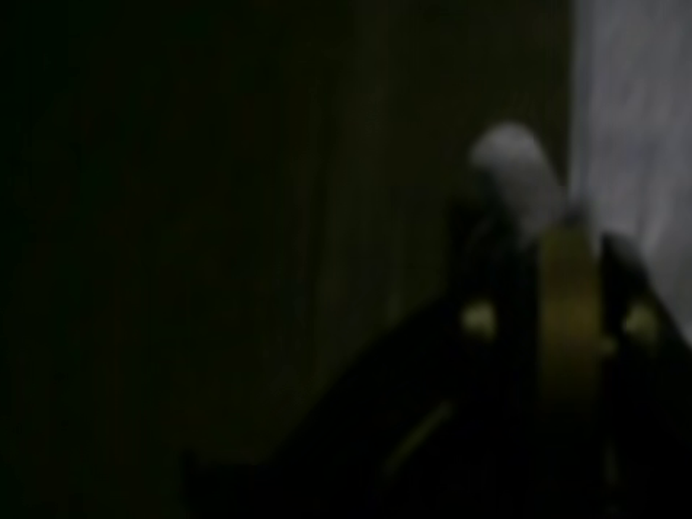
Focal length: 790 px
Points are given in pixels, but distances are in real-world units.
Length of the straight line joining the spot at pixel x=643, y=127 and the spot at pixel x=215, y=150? ~0.122 m
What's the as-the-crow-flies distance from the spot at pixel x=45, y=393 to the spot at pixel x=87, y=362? ~0.017 m
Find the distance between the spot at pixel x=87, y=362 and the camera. ~0.252 m
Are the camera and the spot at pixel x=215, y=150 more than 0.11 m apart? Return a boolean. true
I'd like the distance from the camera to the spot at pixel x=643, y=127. ~0.184 m
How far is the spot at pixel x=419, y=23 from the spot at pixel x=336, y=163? ~0.044 m
